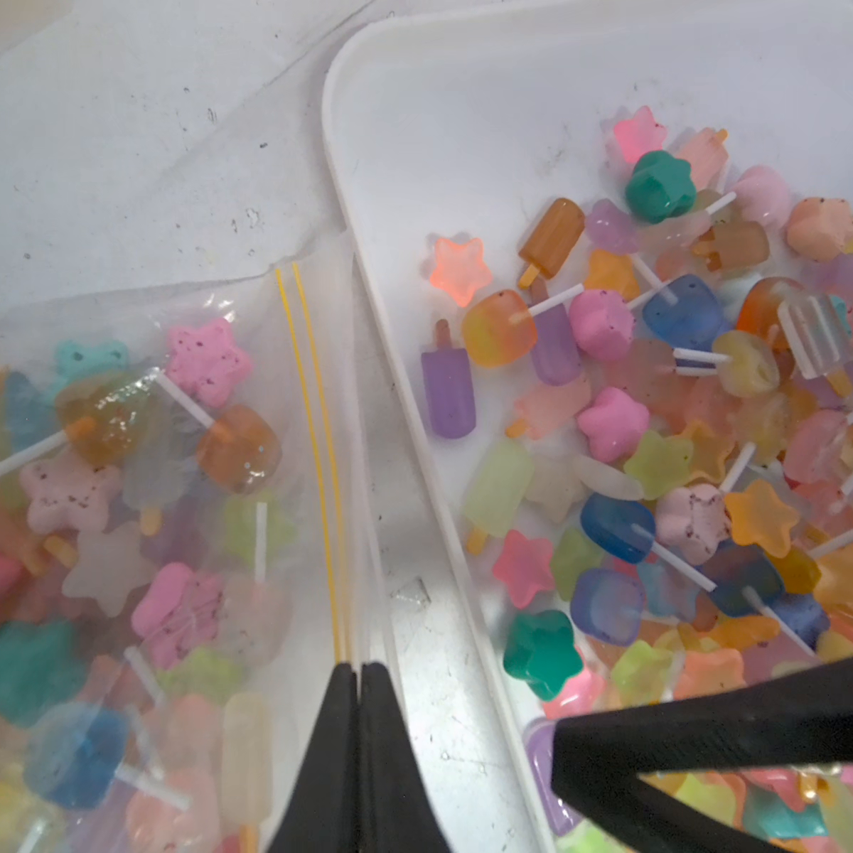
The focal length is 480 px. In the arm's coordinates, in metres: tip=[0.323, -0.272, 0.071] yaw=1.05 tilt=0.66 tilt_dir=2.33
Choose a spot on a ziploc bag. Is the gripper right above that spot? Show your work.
Ziploc bag: at (28, 659)
Spot straight below the gripper: (333, 630)
Error right in the image: about -0.075 m
Error up in the image: about 0.000 m
Image right, in the arm's axes = (cos(yaw), sin(yaw)) = (cos(1.05), sin(1.05)) = (0.498, 0.867)
Image up, in the arm's axes = (-sin(yaw), cos(yaw)) = (-0.867, 0.498)
Move = error right * image right + error up * image up = -0.075 * (0.498, 0.867) + 0.000 * (-0.867, 0.498) = (-0.037, -0.065) m
Goal = tip + move = (0.323, -0.272) + (-0.037, -0.065) = (0.286, -0.337) m
Distance to move = sqrt((-0.037)^2 + (-0.065)^2) = 0.075 m
Lined up (within 0.02 m)? 0.075 >= 0.02, so no
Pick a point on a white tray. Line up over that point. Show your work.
White tray: at (468, 102)
Spot straight below the gripper: (333, 630)
Error right in the image: about 0.046 m
Error up in the image: about 0.163 m
Image right, in the arm's axes = (cos(yaw), sin(yaw)) = (cos(1.05), sin(1.05)) = (0.498, 0.867)
Image up, in the arm's axes = (-sin(yaw), cos(yaw)) = (-0.867, 0.498)
Move = error right * image right + error up * image up = 0.046 * (0.498, 0.867) + 0.163 * (-0.867, 0.498) = (-0.118, 0.121) m
Goal = tip + move = (0.323, -0.272) + (-0.118, 0.121) = (0.205, -0.151) m
Distance to move = sqrt((-0.118)^2 + 0.121^2) = 0.169 m
Lined up to begin with (within 0.02 m)? 0.169 >= 0.02, so no
